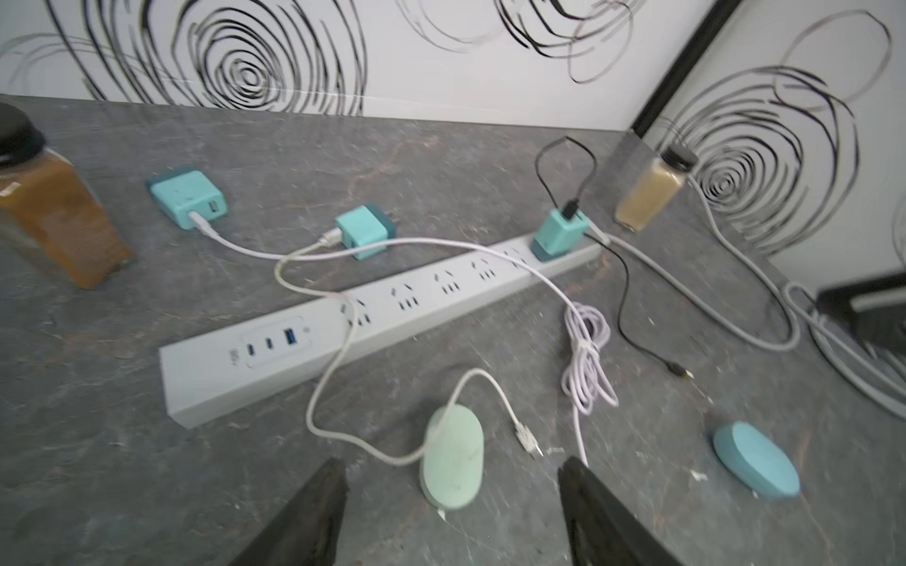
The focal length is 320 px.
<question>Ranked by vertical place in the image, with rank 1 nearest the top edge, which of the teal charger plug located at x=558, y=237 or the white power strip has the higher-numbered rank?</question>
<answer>the white power strip</answer>
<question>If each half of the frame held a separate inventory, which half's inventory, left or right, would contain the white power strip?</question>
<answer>left</answer>
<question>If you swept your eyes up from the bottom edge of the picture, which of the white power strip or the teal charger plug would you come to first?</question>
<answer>the white power strip</answer>
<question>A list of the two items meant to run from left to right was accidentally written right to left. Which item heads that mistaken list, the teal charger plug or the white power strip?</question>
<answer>the teal charger plug</answer>
